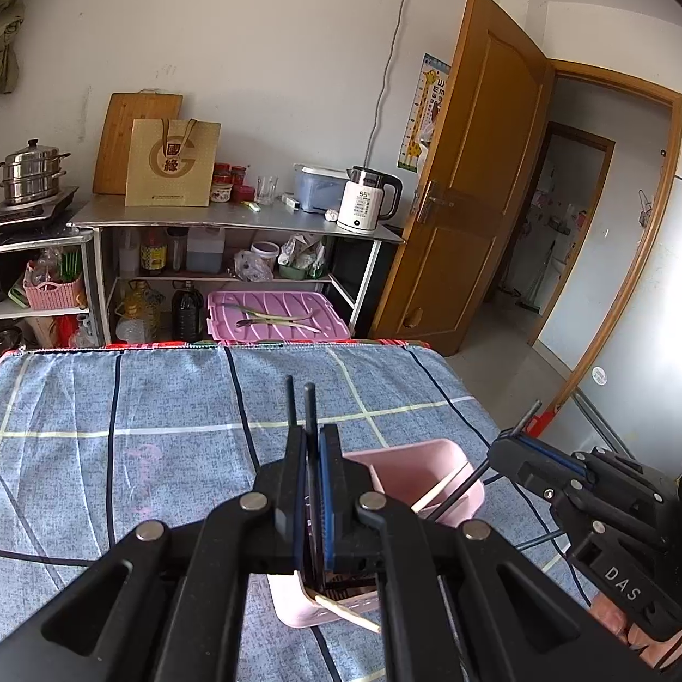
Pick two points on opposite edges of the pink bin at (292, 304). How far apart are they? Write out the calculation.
Actual size ≈ 53.6 cm
Edges: (207, 316), (338, 316)
Size in the image = 338 - 207 = 131 px
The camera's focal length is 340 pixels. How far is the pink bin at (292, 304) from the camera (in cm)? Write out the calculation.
Depth = focal length × actual size / size in the image = 340 × 53.6 / 131 = 139.1 cm
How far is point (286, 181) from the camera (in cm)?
136.4
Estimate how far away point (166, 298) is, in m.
1.428
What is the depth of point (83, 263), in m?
0.854
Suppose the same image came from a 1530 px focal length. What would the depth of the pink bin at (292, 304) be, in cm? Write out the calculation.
Depth = focal length × actual size / size in the image = 1530 × 53.6 / 131 = 626.0 cm
